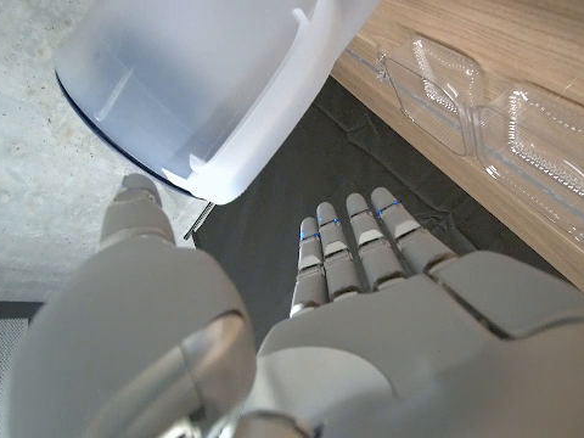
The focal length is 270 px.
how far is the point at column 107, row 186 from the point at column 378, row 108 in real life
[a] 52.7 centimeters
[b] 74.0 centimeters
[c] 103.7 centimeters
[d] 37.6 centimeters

[c] 103.7 centimeters

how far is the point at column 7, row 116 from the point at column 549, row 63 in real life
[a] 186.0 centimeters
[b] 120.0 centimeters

[b] 120.0 centimeters

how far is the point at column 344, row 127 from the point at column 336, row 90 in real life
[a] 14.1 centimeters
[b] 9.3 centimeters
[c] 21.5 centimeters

[a] 14.1 centimeters

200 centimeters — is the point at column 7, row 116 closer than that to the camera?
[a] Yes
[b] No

[a] Yes

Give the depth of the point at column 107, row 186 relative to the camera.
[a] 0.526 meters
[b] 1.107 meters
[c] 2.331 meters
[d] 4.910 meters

[b] 1.107 meters

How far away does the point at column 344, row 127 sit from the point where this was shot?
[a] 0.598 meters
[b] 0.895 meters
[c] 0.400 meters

[b] 0.895 meters

